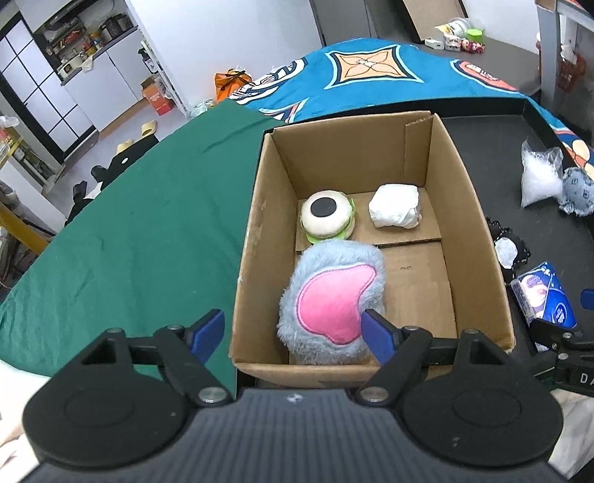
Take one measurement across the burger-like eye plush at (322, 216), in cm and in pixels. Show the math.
True span: about 4.9 cm
Endpoints: (301, 219), (353, 212)
Span in the image = sqrt((353 - 301)^2 + (219 - 212)^2) = 52 px
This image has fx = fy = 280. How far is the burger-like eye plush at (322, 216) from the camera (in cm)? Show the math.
Depth = focal length * true span / span in the image = 280 * 4.9 / 52 = 26.4 cm
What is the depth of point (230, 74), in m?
1.182
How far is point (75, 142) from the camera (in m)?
2.248
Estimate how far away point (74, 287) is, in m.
0.395
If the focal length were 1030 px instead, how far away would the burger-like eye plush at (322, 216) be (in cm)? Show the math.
Depth = focal length * true span / span in the image = 1030 * 4.9 / 52 = 97.1 cm
